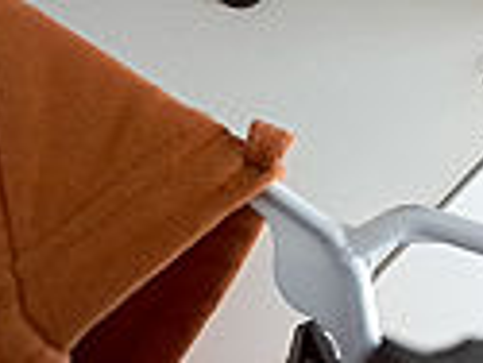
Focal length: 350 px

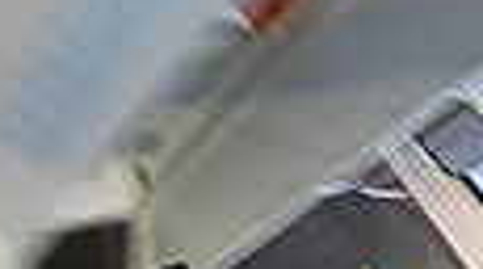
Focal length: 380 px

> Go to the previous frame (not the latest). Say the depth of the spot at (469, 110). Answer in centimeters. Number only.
26
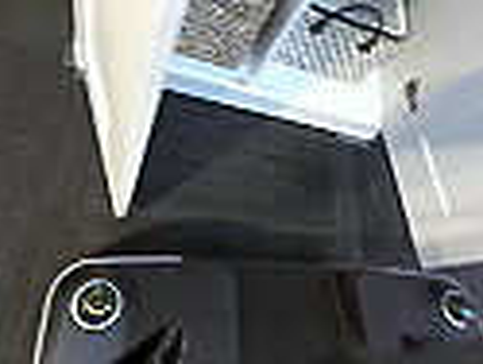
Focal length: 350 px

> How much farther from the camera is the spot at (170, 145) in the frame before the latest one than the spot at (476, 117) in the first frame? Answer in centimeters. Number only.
85
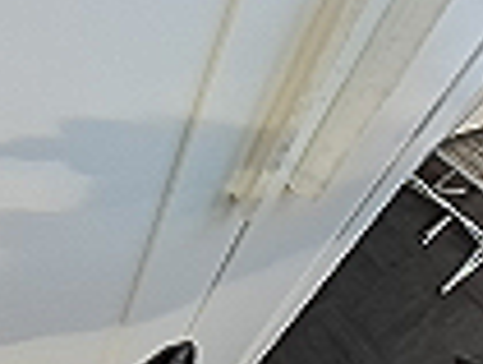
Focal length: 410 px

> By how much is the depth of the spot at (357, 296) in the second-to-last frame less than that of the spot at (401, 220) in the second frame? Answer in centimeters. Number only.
183
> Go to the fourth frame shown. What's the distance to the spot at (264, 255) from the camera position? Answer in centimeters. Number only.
52
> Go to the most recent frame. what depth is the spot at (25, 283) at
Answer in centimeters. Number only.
29
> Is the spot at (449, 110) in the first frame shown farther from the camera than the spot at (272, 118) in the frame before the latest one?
no
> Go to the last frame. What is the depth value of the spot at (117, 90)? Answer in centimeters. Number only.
21
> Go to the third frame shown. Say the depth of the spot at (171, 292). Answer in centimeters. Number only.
42
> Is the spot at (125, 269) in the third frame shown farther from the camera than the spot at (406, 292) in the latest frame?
no
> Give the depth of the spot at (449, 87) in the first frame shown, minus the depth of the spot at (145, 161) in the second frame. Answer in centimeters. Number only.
-90
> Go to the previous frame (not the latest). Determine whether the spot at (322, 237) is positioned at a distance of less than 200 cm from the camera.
yes
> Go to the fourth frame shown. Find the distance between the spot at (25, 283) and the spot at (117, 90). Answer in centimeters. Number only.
17
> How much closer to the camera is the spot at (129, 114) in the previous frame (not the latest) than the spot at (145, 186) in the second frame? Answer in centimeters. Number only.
84
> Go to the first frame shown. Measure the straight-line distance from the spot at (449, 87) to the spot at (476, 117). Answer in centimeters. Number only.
3
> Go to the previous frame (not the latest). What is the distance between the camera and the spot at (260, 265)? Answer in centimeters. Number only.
54
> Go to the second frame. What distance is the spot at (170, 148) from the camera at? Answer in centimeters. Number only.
111
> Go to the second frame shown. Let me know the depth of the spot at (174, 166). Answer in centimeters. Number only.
112
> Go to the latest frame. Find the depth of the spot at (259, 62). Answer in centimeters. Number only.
25
